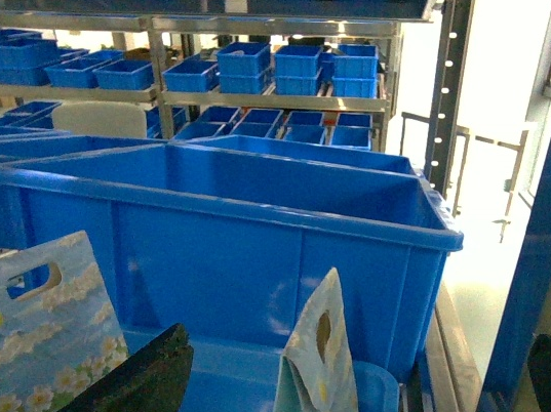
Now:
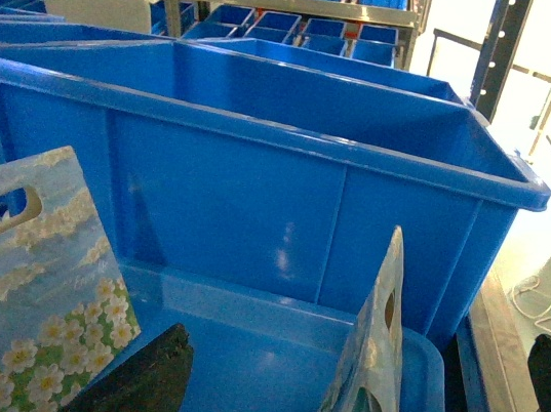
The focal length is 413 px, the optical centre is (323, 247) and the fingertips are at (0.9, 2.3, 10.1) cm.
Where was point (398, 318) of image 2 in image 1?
[341, 340]
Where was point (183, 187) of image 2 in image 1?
[175, 259]
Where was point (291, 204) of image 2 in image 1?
[263, 265]
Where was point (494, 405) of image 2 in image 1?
out of view
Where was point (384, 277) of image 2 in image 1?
[316, 299]
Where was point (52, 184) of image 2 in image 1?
[70, 260]
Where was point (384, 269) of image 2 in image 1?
[316, 294]
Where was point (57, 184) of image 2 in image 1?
[74, 260]
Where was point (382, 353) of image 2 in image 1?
[305, 342]
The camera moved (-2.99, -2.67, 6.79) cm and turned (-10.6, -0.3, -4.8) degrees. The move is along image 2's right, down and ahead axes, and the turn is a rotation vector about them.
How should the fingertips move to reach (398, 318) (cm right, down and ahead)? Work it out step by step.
Same point in image 1: (341, 340)
Lens distortion: small
With the camera's turn undone = (341, 340) rotated by (10.6, 0.3, 4.8) degrees = (338, 263)
Parallax in x = 338 - 398 = -60 px
Pixels from centre = 338 - 323 = 15 px
Depth = (focal length * move right - pixels from centre * move ahead) / parallax = (413 * (-2.99) - 15 * 6.79) / (-60) = (-1234.87 - 101.85) / (-60) = -1336.72 / (-60) = 22.3 cm
Right of the camera = (x - centre x) * depth / focal length = (398 - 323) * 22.3 / 413 = 4.0 cm
Down from the camera = (y - centre y) * depth / focal length = (318 - 247) * 22.3 / 413 = 3.8 cm
Offset = (right, down, depth) - fingertips = (4.0, 3.8, 22.3) - (0.9, 2.3, 10.1) = (3.1, 1.5, 12.2) cm
Is that point where the fingertips would close? no
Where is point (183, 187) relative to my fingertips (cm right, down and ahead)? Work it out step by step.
Same point in image 1: (175, 259)
Lens distortion: small, but there's too little parallax to triangulate reliably
Depth by eye ≈ 32.9 cm
Right of the camera = (x - centre x) * depth / focal length = (183 - 323) * 32.9 / 413 = -11.2 cm
Down from the camera = (y - centre y) * depth / focal length = (187 - 247) * 32.9 / 413 = -4.8 cm
Offset = (right, down, depth) - fingertips = (-11.2, -4.8, 32.9) - (0.9, 2.3, 10.1) = (-12.1, -7.1, 22.8) cm
Is that point where the fingertips would close? no
